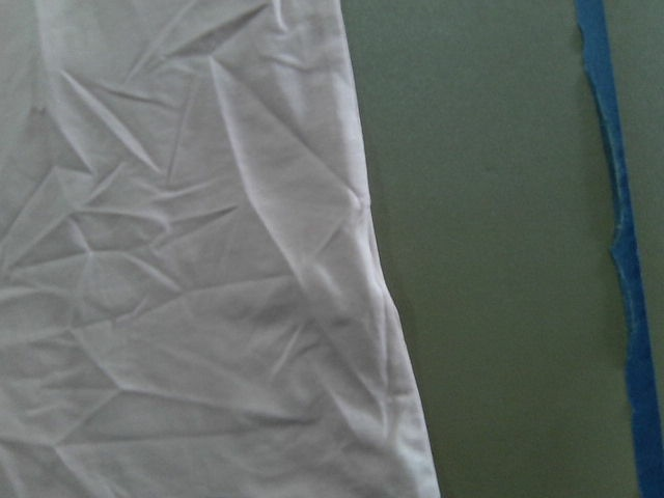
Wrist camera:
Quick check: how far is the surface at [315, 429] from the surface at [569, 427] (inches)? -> 3.5 inches
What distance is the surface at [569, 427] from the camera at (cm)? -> 16.7 centimetres
